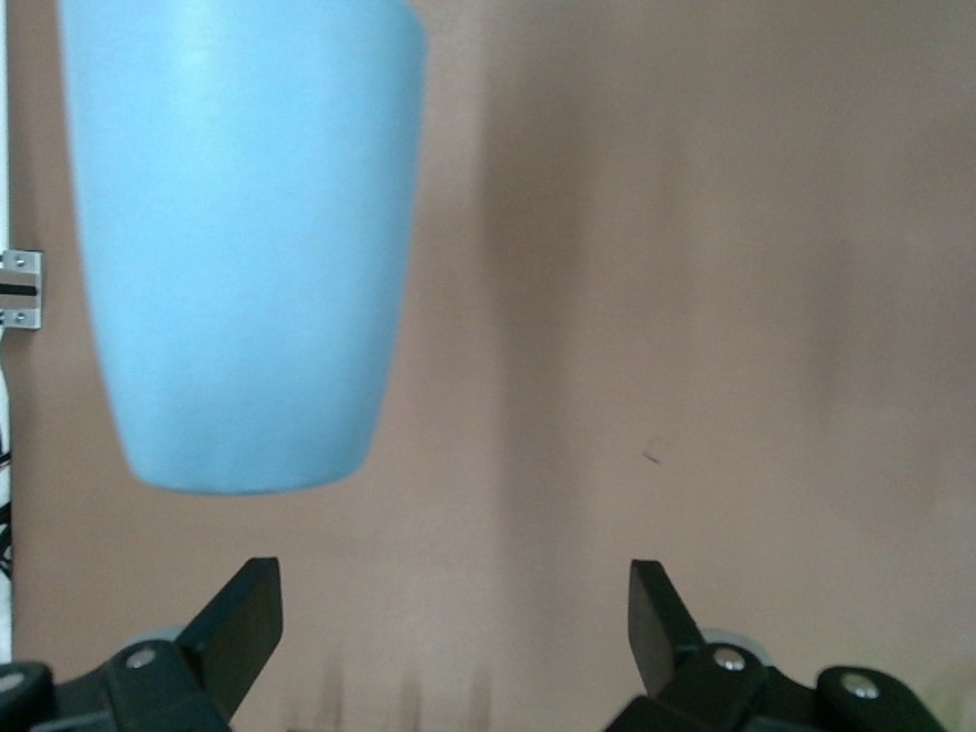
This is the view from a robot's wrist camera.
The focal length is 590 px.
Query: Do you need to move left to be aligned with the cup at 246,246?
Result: yep
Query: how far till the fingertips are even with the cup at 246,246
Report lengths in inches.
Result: 0.7
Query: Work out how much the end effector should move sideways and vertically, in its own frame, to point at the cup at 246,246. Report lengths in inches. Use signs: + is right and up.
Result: [-2.5, 3.9]
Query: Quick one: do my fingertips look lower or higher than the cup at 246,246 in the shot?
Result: lower
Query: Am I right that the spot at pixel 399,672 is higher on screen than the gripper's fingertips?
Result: nope
